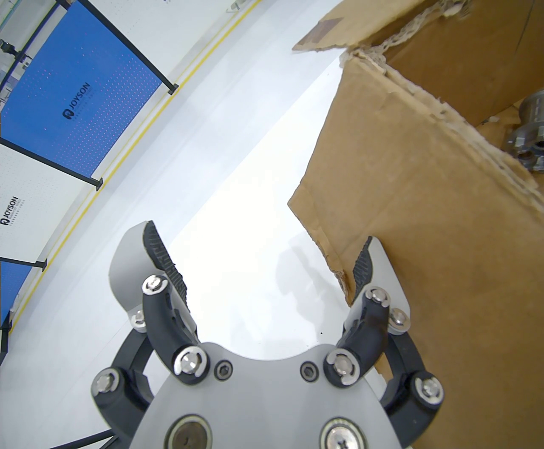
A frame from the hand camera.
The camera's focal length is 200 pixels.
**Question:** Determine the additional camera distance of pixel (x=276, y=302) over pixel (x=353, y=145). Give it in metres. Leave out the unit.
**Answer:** 0.12

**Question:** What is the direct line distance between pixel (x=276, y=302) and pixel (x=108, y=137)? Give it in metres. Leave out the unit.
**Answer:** 2.76

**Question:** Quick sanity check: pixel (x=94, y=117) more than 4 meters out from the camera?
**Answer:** no

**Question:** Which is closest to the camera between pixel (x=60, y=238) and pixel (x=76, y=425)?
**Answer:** pixel (x=76, y=425)

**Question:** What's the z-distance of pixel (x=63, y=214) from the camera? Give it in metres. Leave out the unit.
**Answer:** 2.34

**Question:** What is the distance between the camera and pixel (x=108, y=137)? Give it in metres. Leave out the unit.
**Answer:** 2.13

